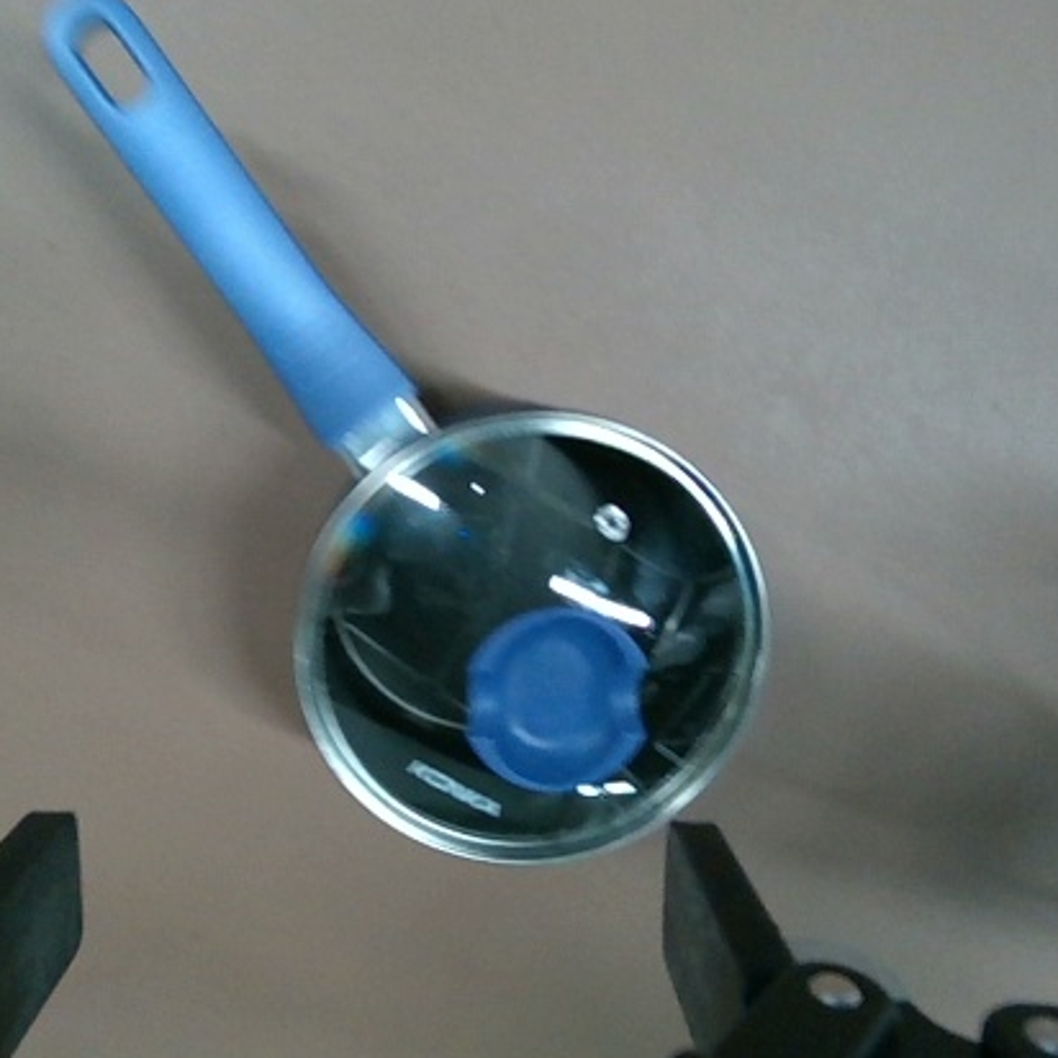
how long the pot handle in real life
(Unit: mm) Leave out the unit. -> 172
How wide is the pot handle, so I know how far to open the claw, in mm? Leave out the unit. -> 28
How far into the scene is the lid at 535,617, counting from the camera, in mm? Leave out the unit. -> 315
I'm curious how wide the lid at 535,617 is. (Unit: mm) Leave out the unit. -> 170
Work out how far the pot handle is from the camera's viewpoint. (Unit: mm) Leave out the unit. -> 339
